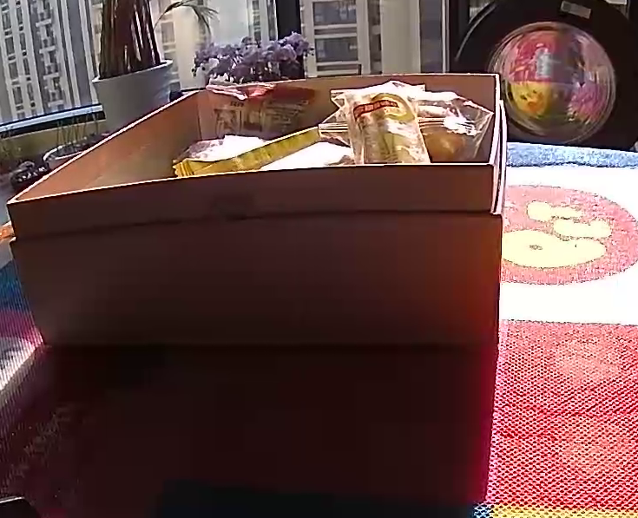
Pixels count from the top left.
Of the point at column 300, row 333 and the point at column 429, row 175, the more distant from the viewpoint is the point at column 300, row 333.
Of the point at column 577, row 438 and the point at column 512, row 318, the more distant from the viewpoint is the point at column 512, row 318.
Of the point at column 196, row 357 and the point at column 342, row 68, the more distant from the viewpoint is the point at column 342, row 68.
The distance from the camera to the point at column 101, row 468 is 20.2 cm.
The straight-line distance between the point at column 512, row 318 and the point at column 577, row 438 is 7.3 cm.
